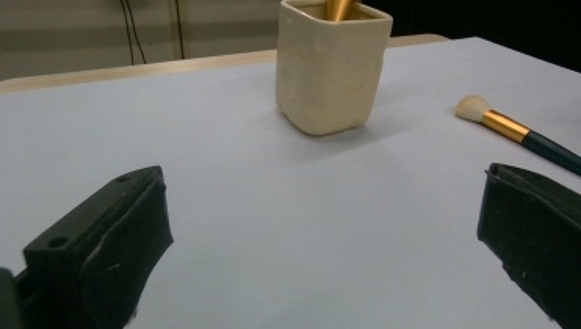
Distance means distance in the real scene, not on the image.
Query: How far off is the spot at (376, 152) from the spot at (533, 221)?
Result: ~24.4 centimetres
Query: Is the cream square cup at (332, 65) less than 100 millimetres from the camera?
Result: No
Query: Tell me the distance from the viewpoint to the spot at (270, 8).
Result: ~158.8 centimetres
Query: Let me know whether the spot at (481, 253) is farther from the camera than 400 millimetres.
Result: No
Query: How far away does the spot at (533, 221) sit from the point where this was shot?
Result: ~7.4 centimetres
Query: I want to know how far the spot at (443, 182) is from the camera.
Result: ~28.7 centimetres
